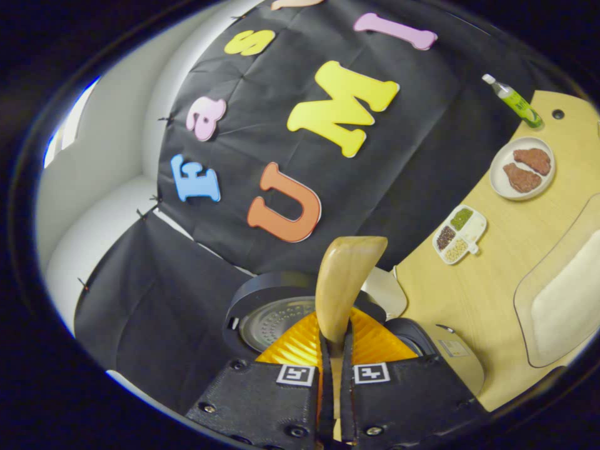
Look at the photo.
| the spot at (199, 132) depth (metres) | 0.75 |
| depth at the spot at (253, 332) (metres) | 0.23 |
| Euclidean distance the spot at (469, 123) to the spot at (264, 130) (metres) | 0.75 |
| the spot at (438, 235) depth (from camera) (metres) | 0.54 |
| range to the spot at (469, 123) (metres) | 0.40 |
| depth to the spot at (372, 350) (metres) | 0.08 |
